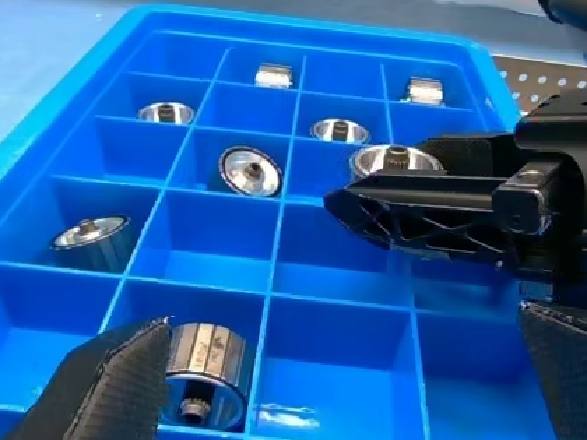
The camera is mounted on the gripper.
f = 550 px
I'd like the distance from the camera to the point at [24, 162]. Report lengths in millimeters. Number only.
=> 213
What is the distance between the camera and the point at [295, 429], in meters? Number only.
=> 0.190
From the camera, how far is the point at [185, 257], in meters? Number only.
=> 0.248
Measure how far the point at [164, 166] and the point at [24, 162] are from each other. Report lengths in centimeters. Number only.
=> 7.9
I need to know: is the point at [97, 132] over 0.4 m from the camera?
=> No.
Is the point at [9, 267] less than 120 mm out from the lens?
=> No.
